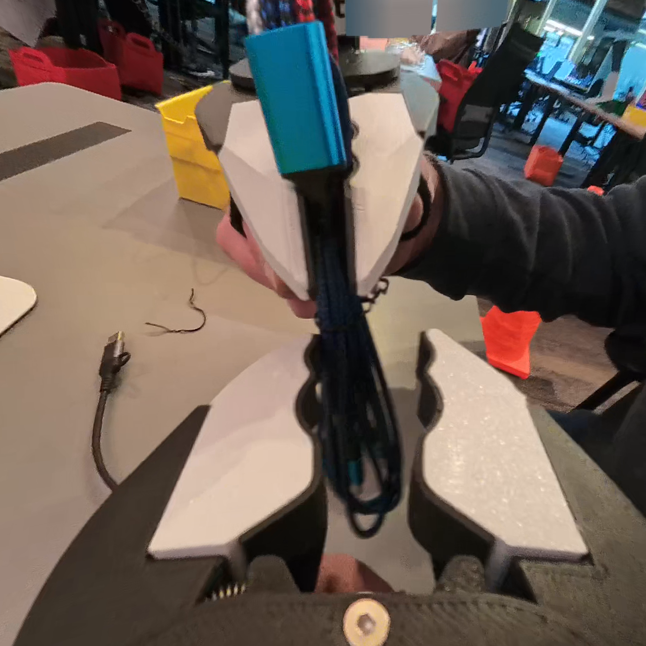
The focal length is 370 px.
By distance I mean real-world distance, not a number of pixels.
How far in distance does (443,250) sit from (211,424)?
0.708 ft

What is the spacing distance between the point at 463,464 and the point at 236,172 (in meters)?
0.101

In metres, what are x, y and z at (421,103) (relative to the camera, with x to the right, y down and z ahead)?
(0.038, -0.079, 0.143)

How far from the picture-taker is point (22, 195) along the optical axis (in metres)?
0.470

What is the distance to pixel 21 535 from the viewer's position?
0.691 feet

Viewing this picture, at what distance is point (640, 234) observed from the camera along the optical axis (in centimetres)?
30.5

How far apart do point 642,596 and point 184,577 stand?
0.069 meters

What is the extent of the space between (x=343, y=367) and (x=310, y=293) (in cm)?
3.3

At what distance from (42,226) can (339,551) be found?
0.430 meters

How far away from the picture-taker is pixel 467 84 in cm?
218.6

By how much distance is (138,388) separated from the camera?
0.296 metres

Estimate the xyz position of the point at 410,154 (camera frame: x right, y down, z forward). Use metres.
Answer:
(0.028, -0.050, 0.118)

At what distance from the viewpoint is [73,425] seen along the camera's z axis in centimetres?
26.4

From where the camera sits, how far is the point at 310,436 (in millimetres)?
83

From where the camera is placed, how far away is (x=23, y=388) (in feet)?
0.924

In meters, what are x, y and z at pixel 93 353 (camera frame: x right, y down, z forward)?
(-0.174, 0.027, 0.315)

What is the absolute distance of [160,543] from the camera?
0.205ft
